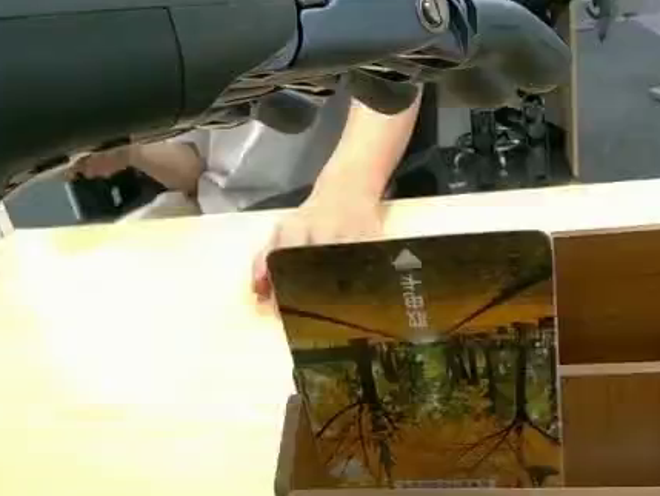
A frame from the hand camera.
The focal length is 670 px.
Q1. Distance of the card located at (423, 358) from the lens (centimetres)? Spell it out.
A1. Twelve centimetres

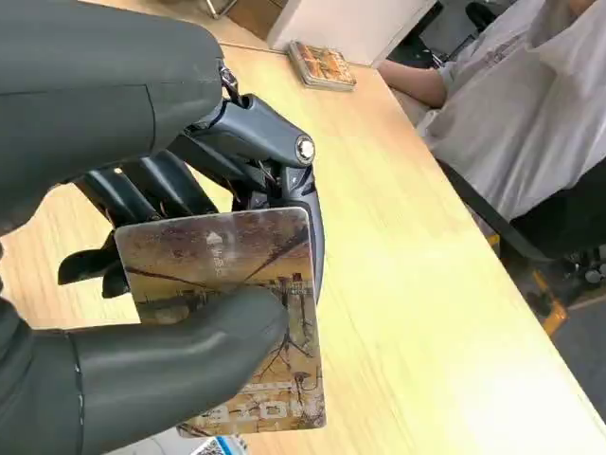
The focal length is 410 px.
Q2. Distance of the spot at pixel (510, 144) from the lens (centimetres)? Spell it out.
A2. Seventy-two centimetres

